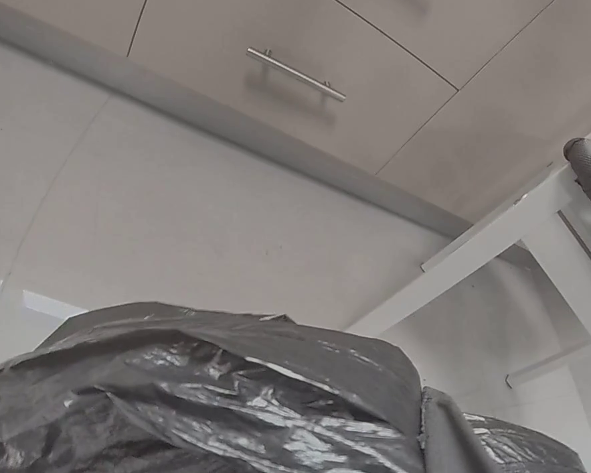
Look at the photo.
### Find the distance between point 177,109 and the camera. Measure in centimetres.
60.6

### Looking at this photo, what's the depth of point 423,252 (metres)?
0.770

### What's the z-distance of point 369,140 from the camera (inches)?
22.2

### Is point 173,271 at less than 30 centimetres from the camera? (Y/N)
N.

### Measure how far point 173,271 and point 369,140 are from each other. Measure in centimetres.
36.4

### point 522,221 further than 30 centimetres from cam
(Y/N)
N.

